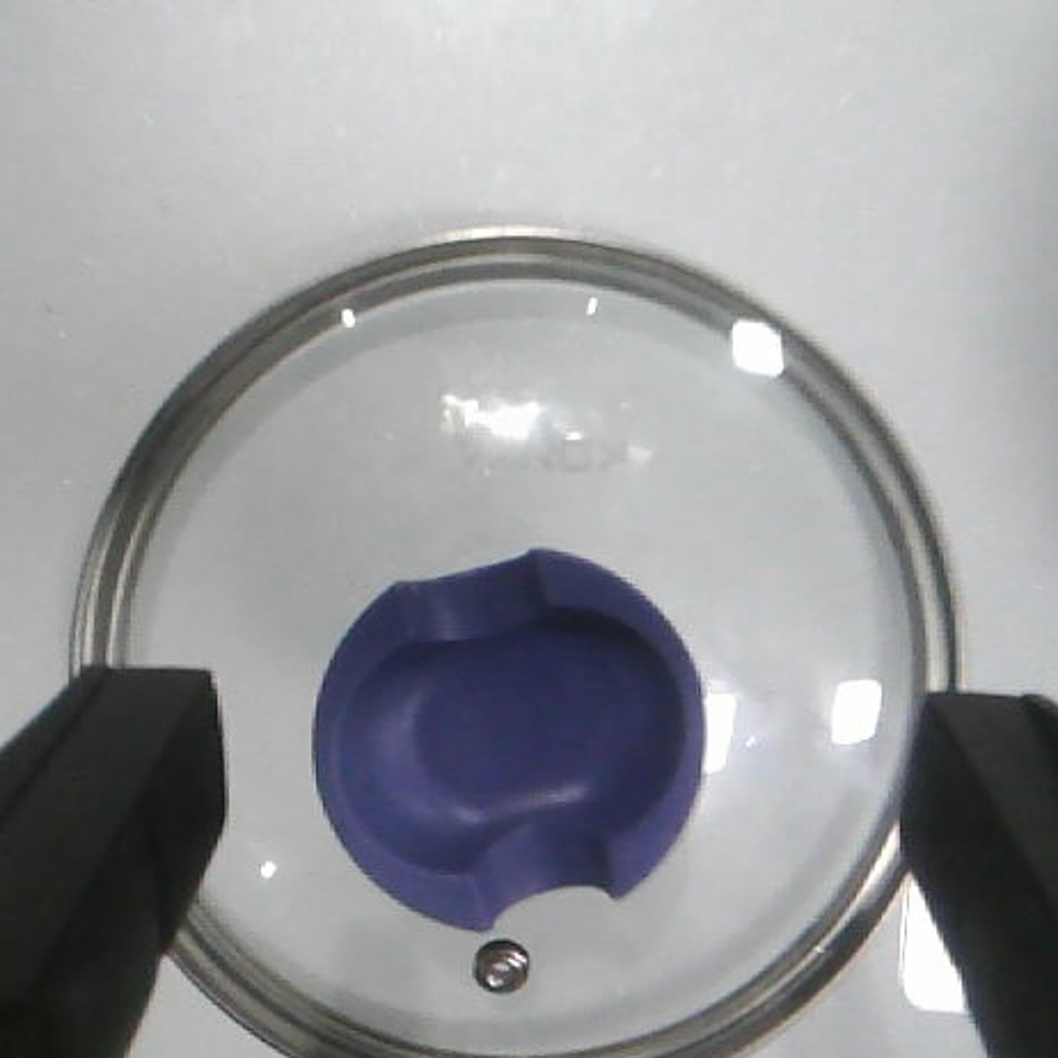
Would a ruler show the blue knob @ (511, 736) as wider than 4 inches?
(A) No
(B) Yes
A
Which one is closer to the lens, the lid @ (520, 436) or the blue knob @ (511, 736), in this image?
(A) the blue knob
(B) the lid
A
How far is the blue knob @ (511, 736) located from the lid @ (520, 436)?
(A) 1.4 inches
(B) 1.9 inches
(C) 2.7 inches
C
